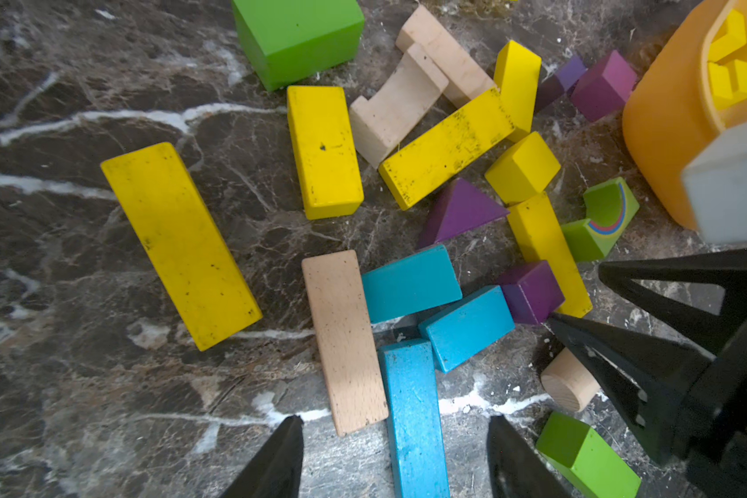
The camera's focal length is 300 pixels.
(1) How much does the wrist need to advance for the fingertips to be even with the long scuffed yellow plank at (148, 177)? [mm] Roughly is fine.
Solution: 75
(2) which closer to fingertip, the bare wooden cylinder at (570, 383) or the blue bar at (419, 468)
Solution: blue bar
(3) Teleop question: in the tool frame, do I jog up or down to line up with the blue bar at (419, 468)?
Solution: down
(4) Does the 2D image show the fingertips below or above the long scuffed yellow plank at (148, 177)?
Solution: below
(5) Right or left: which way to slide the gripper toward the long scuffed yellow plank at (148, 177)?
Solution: left
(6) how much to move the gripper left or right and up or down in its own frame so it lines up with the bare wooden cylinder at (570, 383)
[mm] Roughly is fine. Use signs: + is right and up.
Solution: (114, -63)
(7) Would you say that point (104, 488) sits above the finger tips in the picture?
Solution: no
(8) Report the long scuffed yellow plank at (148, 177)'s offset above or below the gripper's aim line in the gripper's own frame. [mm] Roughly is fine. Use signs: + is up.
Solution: 60
